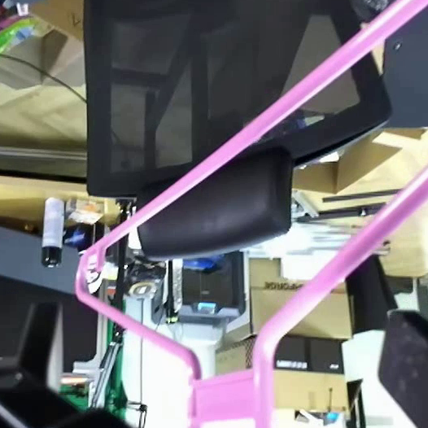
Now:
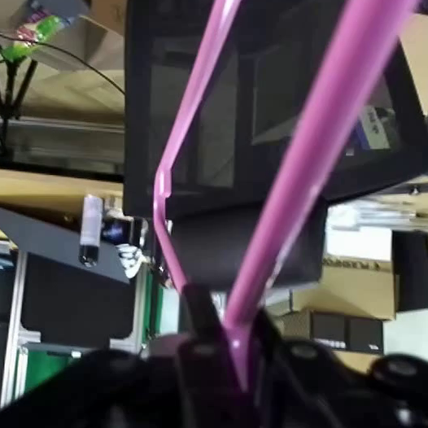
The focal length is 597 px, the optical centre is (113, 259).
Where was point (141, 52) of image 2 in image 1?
[100, 35]
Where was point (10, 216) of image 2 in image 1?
out of view
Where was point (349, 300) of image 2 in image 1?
[308, 322]
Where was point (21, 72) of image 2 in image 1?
out of view
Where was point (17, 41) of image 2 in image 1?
out of view
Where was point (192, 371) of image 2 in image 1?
on the gripper
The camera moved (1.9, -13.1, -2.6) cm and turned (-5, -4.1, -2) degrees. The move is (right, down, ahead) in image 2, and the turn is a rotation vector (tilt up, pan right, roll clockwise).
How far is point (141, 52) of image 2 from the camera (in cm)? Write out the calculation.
Match in image 1: (100, 35)
Lens distortion: small
With the camera's turn undone = (100, 35) rotated by (5, 4.1, 2) degrees = (152, -27)
Disparity in y = -27 - 52 = -79 px
Pixels from centre = -27 - 259 = -286 px
Depth = (focal length * move down - pixels from centre * move ahead) / disparity = (597 * (-13.1) - (-286) * (-2.6)) / (-79) = (-7820.7 - 743.6) / (-79) = -8564.3 / (-79) = 108.4 cm
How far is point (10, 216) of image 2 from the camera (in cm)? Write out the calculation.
Match in image 1: out of view, so can't triangulate
Depth ≈ 177.8 cm
